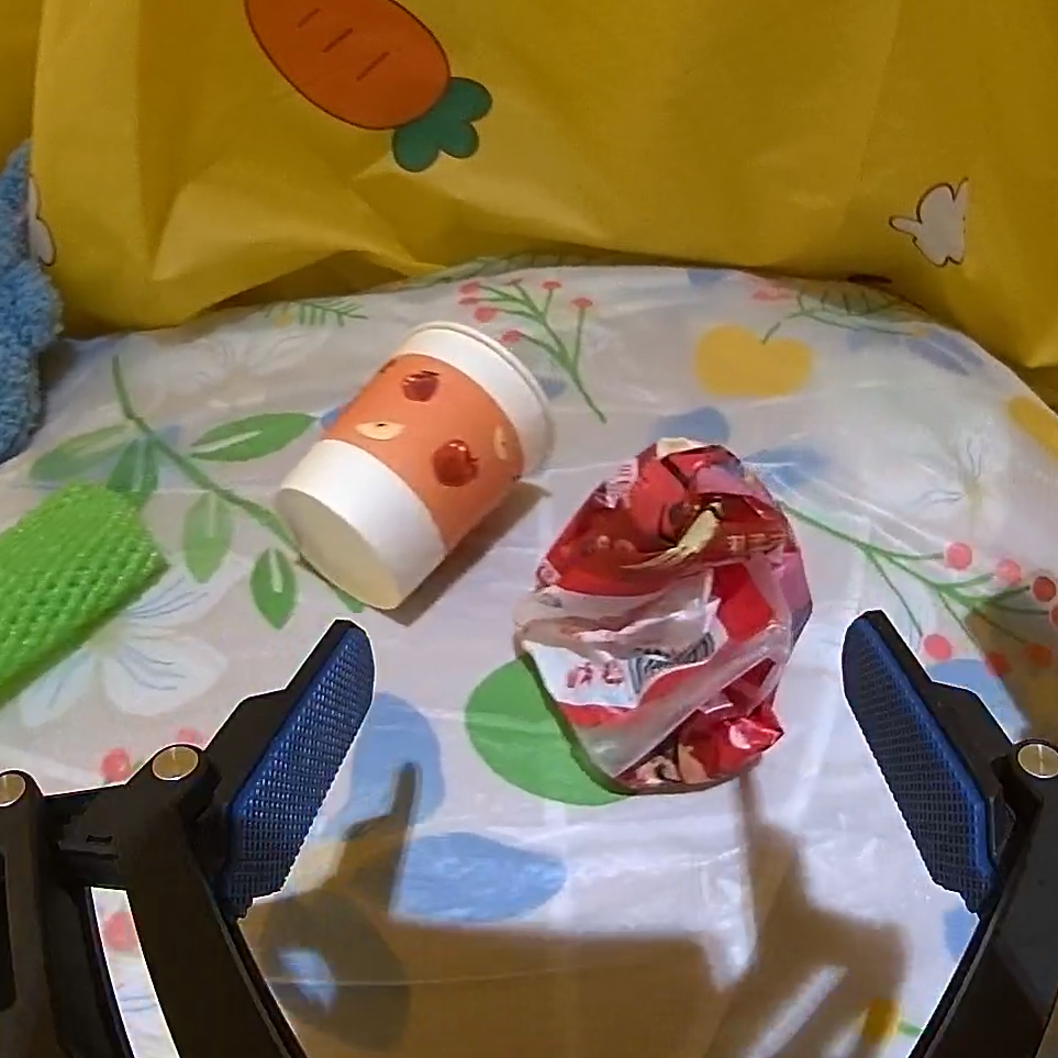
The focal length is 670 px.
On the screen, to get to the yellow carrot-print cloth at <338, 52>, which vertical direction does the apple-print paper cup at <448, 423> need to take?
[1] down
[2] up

2

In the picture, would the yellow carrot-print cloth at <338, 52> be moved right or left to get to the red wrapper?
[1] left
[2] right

2

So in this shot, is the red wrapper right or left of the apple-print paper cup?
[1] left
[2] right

2

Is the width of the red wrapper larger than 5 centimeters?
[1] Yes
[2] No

1

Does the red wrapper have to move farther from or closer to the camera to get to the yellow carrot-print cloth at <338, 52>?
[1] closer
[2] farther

2

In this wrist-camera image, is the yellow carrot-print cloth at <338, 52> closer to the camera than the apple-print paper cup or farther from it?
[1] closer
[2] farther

2

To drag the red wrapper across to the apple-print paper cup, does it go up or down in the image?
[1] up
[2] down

1

